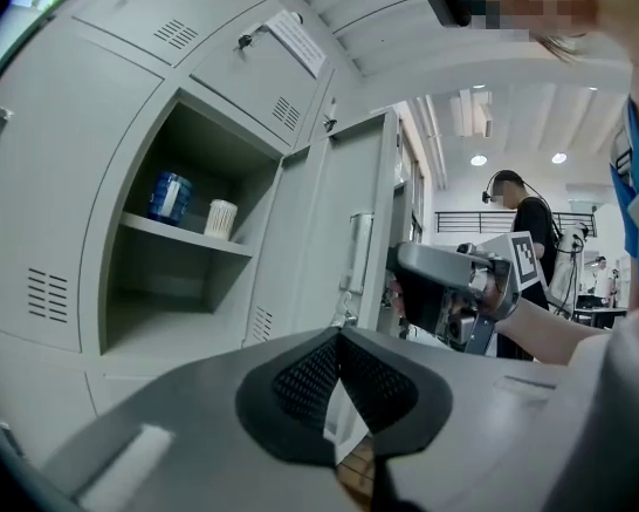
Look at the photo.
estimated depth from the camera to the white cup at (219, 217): 13.3 inches.
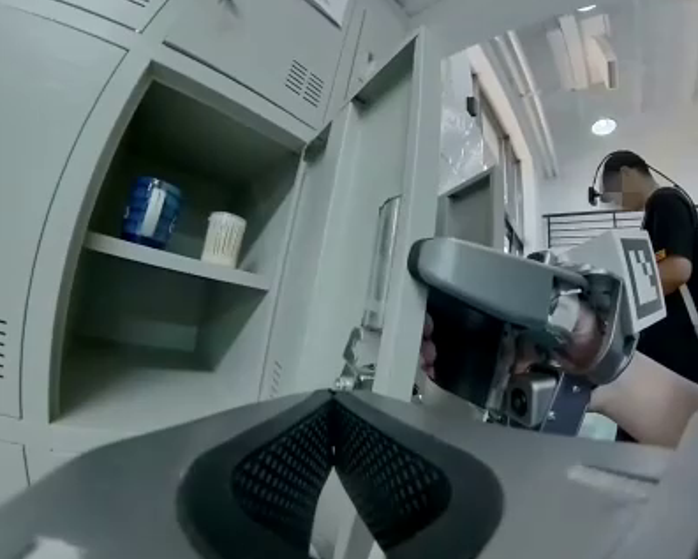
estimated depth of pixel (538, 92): 139.9 inches.
